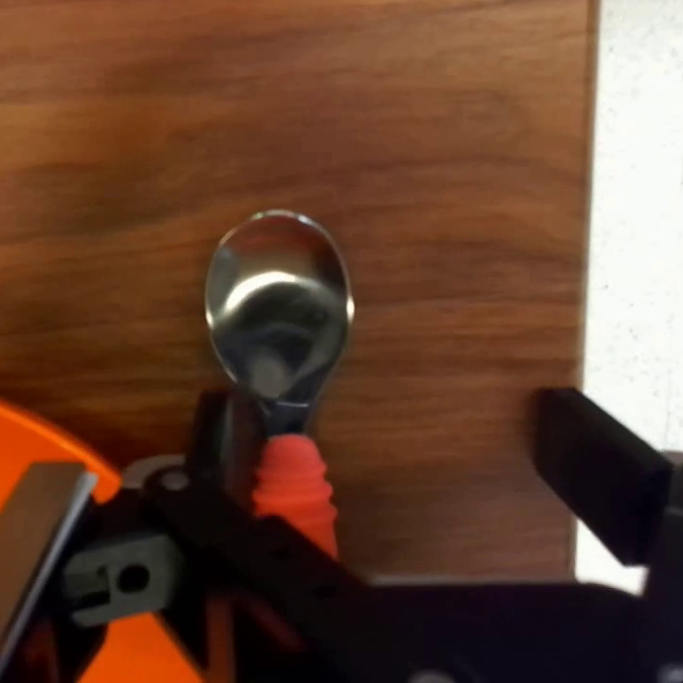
Q1. For a two-finger grasp, how wide is the metal bowl?
A1. 32 millimetres

Q2. Please estimate the real-world length of the metal bowl, taking its longest visible dimension.
A2. 50 millimetres

Q3. What's the z-distance of the metal bowl from the camera?
A3. 150 millimetres

Q4. Depth reading at the brown wooden desk?
A4. 149 millimetres

